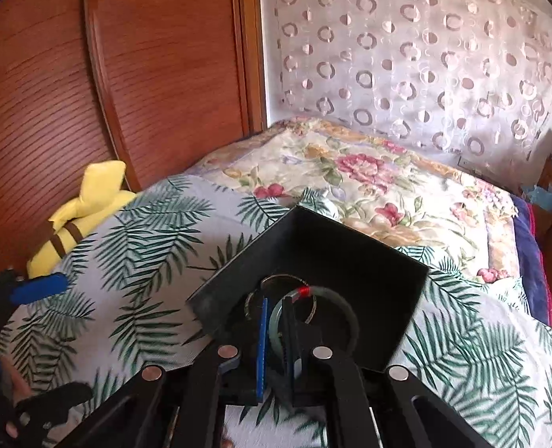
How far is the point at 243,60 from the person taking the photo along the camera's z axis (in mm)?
1014

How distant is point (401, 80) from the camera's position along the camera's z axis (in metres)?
1.39

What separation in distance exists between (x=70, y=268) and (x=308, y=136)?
1.12 meters

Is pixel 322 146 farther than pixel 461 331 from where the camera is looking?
Yes

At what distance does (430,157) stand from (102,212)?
204.5cm

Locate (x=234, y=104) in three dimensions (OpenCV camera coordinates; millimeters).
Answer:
(-204, -609, 1121)

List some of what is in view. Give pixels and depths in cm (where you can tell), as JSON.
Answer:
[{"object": "yellow plush toy", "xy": [81, 214], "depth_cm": 45.9}, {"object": "pale green bangle", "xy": [328, 293]}, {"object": "black open box", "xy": [315, 242], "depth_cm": 21.6}, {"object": "wooden wardrobe", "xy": [116, 77], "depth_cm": 57.0}]

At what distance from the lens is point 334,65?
1.60 metres

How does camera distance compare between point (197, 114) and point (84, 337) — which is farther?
point (197, 114)

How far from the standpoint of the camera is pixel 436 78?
3.994 ft

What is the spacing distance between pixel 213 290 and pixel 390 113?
1.93 metres

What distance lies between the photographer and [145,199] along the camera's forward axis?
0.35 m

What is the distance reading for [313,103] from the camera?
1906 millimetres

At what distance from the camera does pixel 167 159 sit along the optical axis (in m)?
0.91

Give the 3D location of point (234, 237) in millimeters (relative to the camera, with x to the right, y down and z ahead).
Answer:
(-47, 15, 273)

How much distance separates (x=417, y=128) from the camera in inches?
60.41

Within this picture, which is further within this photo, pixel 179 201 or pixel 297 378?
pixel 179 201

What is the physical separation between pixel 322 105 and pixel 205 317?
2069 mm
